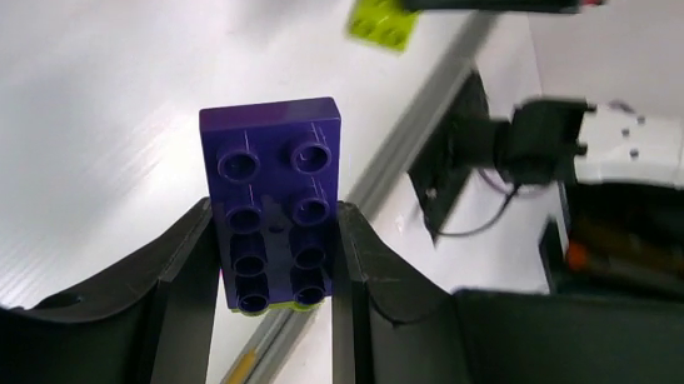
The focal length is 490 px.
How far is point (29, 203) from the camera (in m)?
0.260
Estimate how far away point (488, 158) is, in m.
0.548
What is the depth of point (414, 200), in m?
0.542
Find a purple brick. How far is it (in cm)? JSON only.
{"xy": [270, 160], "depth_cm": 11.2}
